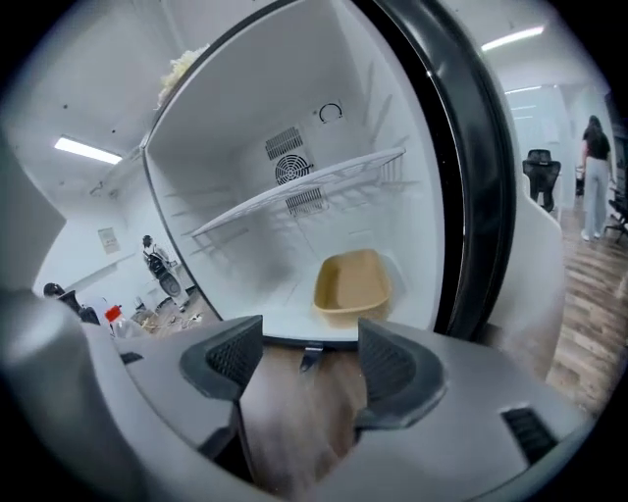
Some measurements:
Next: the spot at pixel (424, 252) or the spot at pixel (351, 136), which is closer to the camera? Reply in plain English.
It looks like the spot at pixel (424, 252) is nearer.

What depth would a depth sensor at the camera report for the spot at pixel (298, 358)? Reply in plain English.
The camera is 238 millimeters from the spot at pixel (298, 358).

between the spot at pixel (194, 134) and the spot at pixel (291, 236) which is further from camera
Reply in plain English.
The spot at pixel (291, 236) is further away.

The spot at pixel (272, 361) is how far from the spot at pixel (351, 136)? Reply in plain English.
Close to 475 millimeters.

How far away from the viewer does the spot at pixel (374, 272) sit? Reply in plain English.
Its depth is about 298 millimeters.

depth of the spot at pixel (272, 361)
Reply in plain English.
Its depth is about 244 millimeters.

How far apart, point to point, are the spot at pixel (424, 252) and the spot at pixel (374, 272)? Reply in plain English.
roughly 163 millimeters

